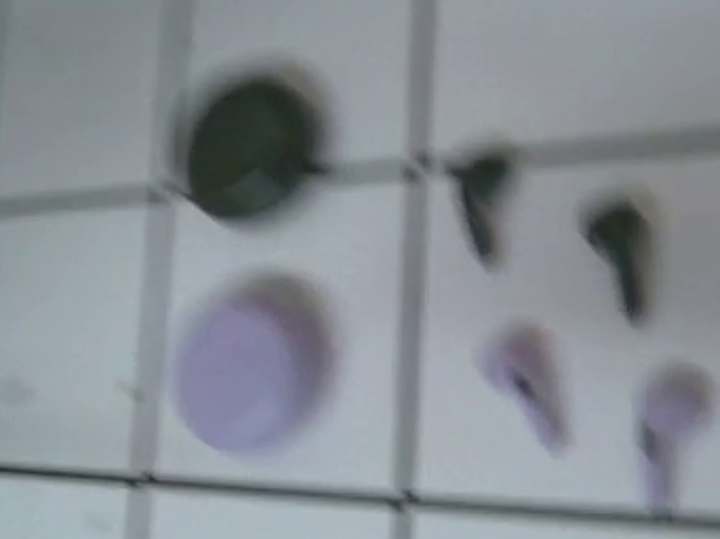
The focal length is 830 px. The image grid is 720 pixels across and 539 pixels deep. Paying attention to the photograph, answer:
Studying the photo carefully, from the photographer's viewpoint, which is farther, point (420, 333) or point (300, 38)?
point (300, 38)

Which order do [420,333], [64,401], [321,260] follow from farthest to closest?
[64,401], [321,260], [420,333]

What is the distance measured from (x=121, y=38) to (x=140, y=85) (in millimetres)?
23

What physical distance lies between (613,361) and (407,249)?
0.072 meters

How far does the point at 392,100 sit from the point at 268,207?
0.168ft

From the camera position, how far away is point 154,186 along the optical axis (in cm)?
31.0

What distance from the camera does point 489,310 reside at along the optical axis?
0.236 metres

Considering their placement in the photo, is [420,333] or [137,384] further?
[137,384]

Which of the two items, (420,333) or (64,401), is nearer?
(420,333)

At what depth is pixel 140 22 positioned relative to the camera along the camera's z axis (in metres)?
0.328

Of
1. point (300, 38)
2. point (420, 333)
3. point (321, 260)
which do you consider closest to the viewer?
point (420, 333)

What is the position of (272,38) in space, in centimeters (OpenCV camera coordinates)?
(-2.9, -7.8, 29.5)

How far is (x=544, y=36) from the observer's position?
0.243 metres

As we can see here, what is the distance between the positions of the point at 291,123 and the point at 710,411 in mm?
149

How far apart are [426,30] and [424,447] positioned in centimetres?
12.9

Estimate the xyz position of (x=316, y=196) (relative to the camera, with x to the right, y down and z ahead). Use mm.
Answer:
(-13, -23, 273)

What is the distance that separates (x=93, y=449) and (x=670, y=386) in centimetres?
20.1

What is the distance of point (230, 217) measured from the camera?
10.68 inches

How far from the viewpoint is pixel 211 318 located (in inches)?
10.32

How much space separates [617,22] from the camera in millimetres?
232

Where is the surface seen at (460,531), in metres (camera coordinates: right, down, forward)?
(0.028, 0.074, 0.229)

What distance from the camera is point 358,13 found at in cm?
27.8

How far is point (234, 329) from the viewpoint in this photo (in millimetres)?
256
